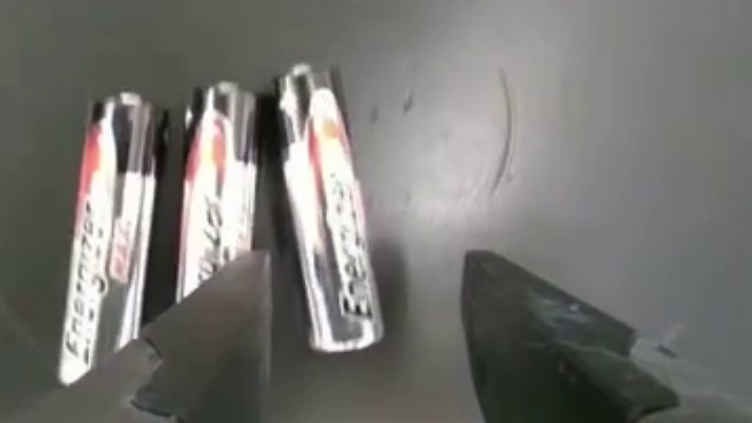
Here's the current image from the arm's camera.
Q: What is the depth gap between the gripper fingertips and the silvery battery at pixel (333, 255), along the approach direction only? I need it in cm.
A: 1.5 cm.
